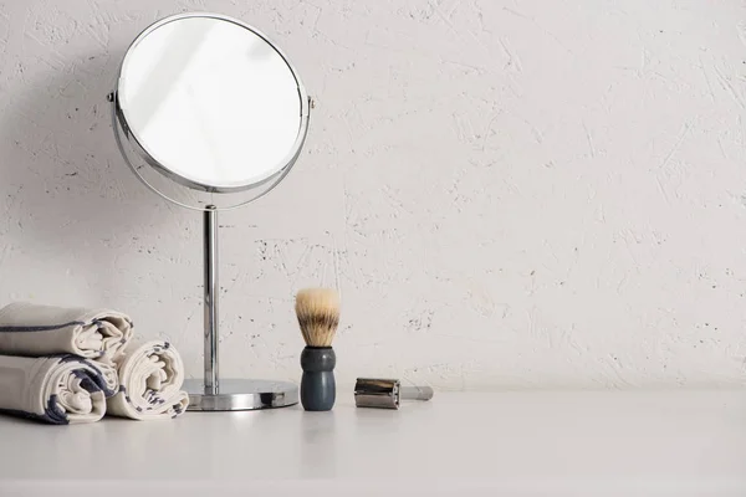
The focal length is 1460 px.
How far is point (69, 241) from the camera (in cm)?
148.9
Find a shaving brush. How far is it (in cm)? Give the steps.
Pixel: (318, 347)
Endpoints: (317, 288), (318, 410)
Size in pixels = √((318 - 317)² + (410 - 288)²) = 122 px
Physical size ≈ 10.8 cm
Distance from the camera = focal length × physical size / size in pixels = 1460 × 10.8 / 122 = 129.2 cm
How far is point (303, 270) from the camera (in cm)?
150.3
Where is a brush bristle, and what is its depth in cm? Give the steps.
Pixel: (318, 314)
Endpoints: (316, 288), (320, 346)
Size in pixels = √((320 - 316)² + (346 - 288)²) = 58 px
Physical size ≈ 5.0 cm
Distance from the camera = focal length × physical size / size in pixels = 1460 × 5.0 / 58 = 125.9 cm
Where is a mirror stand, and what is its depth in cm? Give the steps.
Pixel: (209, 147)
Endpoints: (198, 13), (239, 408)
Size in pixels = √((239 - 198)² + (408 - 13)²) = 397 px
Physical size ≈ 37.1 cm
Distance from the camera = focal length × physical size / size in pixels = 1460 × 37.1 / 397 = 136.4 cm
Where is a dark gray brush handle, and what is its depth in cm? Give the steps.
Pixel: (318, 378)
Endpoints: (317, 410), (318, 347)
Size in pixels = √((318 - 317)² + (410 - 347)²) = 63 px
Physical size ≈ 5.6 cm
Distance from the camera = focal length × physical size / size in pixels = 1460 × 5.6 / 63 = 129.8 cm
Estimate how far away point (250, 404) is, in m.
1.33
